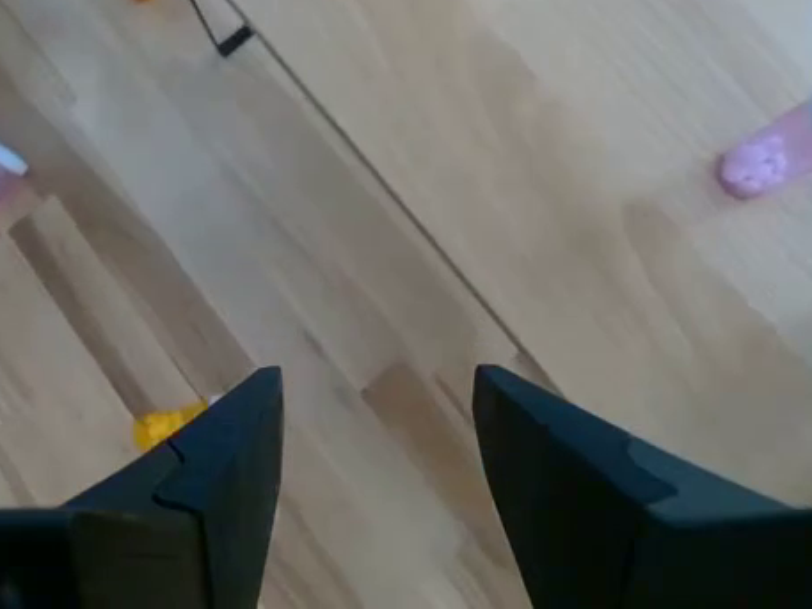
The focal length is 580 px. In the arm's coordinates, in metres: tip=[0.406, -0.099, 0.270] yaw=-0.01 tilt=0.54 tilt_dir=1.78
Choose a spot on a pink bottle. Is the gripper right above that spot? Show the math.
Pink bottle: pixel (802, 139)
Where the gripper would land: (404, 388)
Error right in the image ≈ 0.132 m
Error up in the image ≈ 0.080 m
Image right, in the arm's axes = (cos(yaw), sin(yaw)) = (cos(-0.01), sin(-0.01)) = (1.000, -0.010)
Image up, in the arm's axes = (-sin(yaw), cos(yaw)) = (0.010, 1.000)
Move = error right * image right + error up * image up = 0.132 * (1.000, -0.010) + 0.080 * (0.010, 1.000) = (0.133, 0.079) m
Target = tip + move = (0.406, -0.099) + (0.133, 0.079) = (0.539, -0.020) m
Distance to move = sqrt(0.133^2 + 0.079^2) = 0.155 m
Lined up (within 0.02 m)? 0.155 >= 0.02, so no
